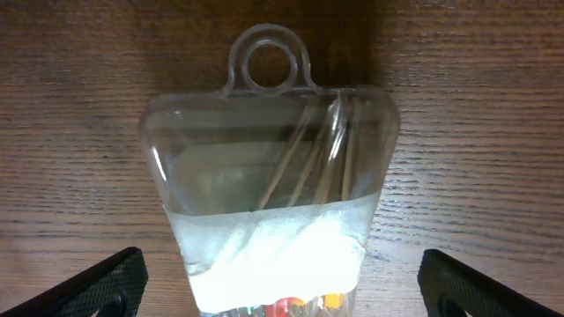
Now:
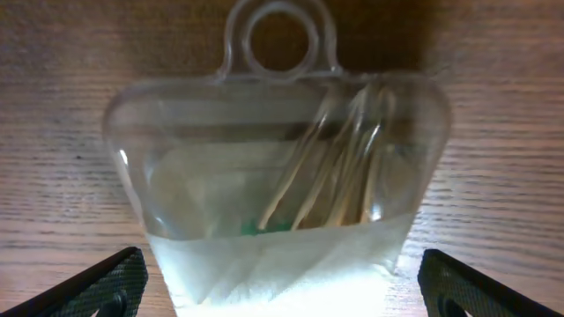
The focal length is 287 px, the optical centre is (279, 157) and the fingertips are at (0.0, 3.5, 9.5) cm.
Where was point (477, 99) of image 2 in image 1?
[431, 105]
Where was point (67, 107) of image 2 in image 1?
[98, 115]
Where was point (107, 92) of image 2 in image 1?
[133, 102]
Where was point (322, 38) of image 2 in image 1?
[300, 63]
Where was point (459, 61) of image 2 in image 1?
[414, 75]
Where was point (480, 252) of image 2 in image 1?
[447, 235]
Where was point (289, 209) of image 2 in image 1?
[280, 196]
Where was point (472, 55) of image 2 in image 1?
[424, 70]
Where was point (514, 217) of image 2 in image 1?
[472, 204]
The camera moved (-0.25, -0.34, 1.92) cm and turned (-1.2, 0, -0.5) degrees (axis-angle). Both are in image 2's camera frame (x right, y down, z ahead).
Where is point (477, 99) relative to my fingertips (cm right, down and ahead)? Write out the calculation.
Same point in image 1: (431, 105)
Lens distortion: small
Without the rotation = (431, 105) rotated by (1.2, 0, 0.5) degrees = (432, 100)
Disparity in x = 432 - 477 = -45 px
Pixels from centre = 432 - 279 = 153 px
Depth = (focal length × move right - pixels from centre × move ahead) / disparity = (287 × (-0.25) - 153 × 1.92) / (-45) = (-71.75 - 293.76) / (-45) = -365.51 / (-45) = 8.1 cm
Right of the camera = (x - centre x) × depth / focal length = (477 - 279) × 8.1 / 287 = 5.6 cm
Down from the camera = (y - centre y) × depth / focal length = (99 - 157) × 8.1 / 287 = -1.6 cm
From the fingertips = (right, down, depth) - fingertips = (5.6, -1.6, 8.1) - (0.0, 3.5, 9.5) = (5.6, -5.1, -1.4) cm
Would closing now pinch that exact spot? no
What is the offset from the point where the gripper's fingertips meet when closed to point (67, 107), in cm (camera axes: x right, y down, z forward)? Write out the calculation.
Same point in image 1: (98, 115)
Lens distortion: small
Without the rotation = (98, 115) rotated by (1.2, 0, 0.5) degrees = (98, 107)
Disparity in x = 98 - 67 = 31 px
Pixels from centre = 98 - 279 = -181 px
Depth = (focal length × move right - pixels from centre × move ahead) / disparity = (287 × (-0.25) - (-181) × 1.92) / 31 = (-71.75 - (-347.52)) / 31 = 275.77 / 31 = 8.9 cm
Right of the camera = (x - centre x) × depth / focal length = (67 - 279) × 8.9 / 287 = -6.6 cm
Down from the camera = (y - centre y) × depth / focal length = (107 - 157) × 8.9 / 287 = -1.6 cm
From the fingertips = (right, down, depth) - fingertips = (-6.6, -1.6, 8.9) - (0.0, 3.5, 9.5) = (-6.6, -5.1, -0.6) cm
Would closing now pinch that exact spot? no
